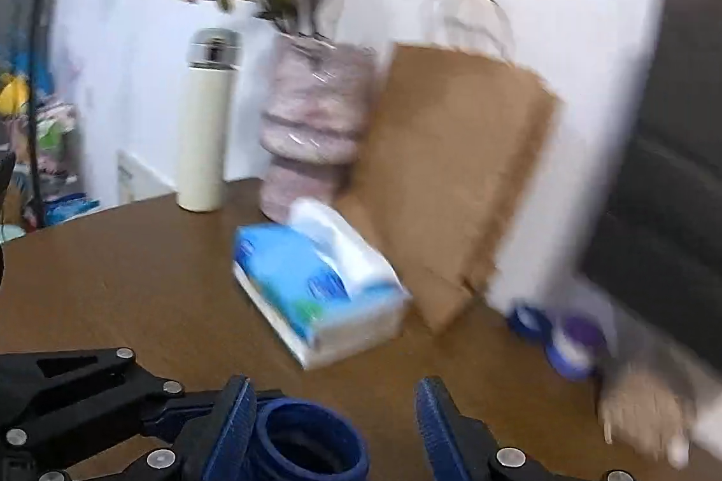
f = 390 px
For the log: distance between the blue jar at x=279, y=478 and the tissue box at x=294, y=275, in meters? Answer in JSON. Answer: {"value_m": 0.211}
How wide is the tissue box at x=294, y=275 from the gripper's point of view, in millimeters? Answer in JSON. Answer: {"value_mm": 101}
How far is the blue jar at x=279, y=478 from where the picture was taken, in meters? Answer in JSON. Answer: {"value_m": 0.105}
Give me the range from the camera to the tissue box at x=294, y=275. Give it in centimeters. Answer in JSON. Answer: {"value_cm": 30.6}
